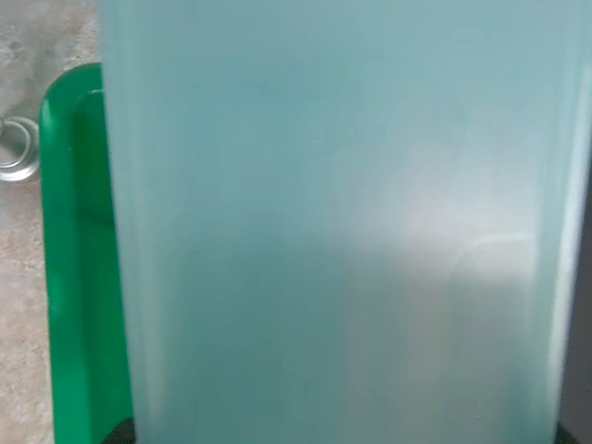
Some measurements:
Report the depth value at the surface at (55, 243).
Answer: 7.0 inches
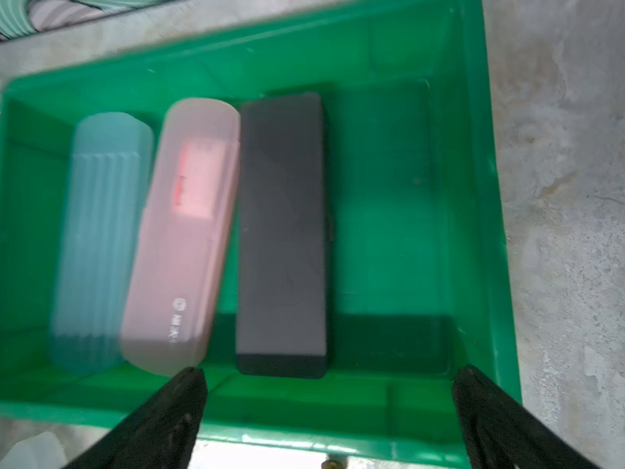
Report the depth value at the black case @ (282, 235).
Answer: 7.6 inches
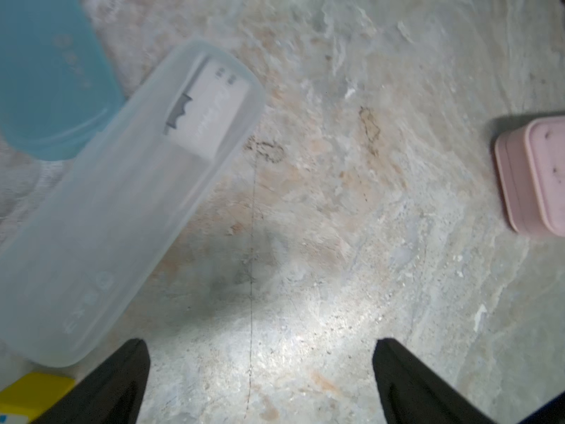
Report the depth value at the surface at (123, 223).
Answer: 6.1 inches
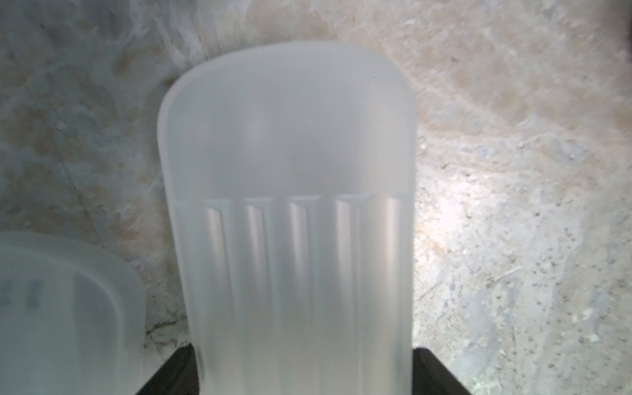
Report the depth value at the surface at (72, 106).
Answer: 3.6 inches
